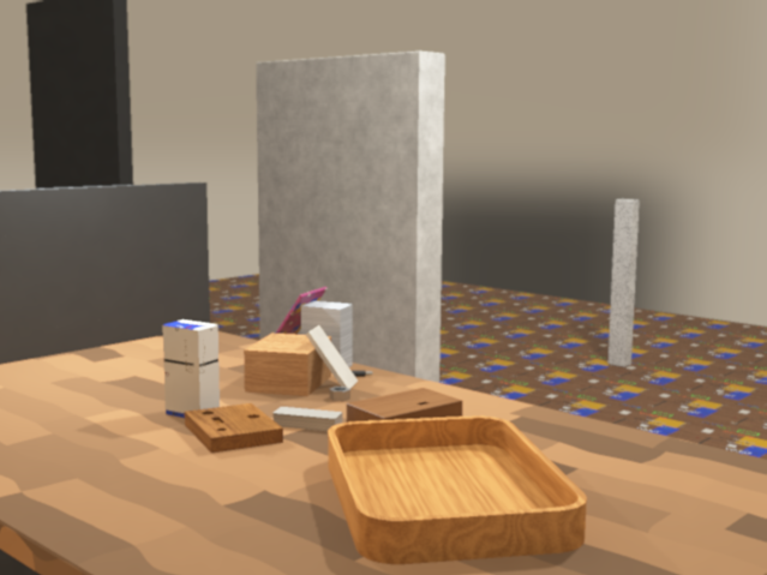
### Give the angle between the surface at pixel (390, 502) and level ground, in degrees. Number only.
0

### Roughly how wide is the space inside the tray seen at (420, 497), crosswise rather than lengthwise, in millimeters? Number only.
194

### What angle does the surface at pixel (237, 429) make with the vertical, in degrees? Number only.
88

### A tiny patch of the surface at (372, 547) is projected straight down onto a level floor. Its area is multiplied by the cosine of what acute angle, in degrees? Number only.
90

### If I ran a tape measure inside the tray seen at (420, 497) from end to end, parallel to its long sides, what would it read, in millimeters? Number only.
266

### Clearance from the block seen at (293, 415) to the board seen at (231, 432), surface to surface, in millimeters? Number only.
11

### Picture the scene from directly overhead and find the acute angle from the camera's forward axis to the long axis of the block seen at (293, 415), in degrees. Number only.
74

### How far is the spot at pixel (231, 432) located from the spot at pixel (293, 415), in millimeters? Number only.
100

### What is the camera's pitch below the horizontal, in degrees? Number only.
9

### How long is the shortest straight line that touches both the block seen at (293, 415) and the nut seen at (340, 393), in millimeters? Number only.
99

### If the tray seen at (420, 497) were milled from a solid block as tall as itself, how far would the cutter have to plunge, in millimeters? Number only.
32

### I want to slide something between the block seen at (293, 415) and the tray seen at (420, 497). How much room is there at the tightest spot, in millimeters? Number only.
87

